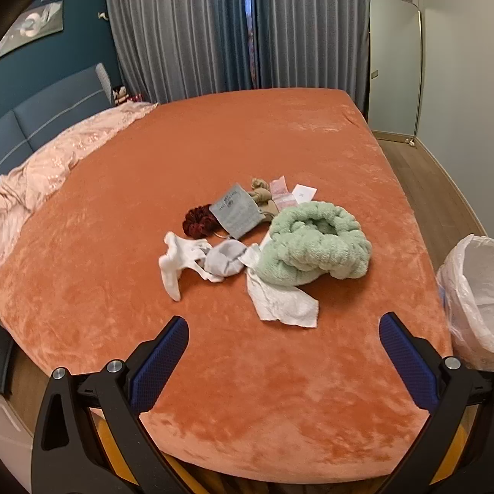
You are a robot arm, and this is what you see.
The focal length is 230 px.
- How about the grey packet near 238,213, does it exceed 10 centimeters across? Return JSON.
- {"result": false}
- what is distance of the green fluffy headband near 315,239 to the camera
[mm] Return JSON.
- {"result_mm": 272}
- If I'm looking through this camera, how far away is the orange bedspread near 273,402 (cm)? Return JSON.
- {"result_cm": 23.6}
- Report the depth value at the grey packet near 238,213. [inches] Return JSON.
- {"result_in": 16.8}
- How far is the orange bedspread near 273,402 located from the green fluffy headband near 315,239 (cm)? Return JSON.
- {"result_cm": 20.4}
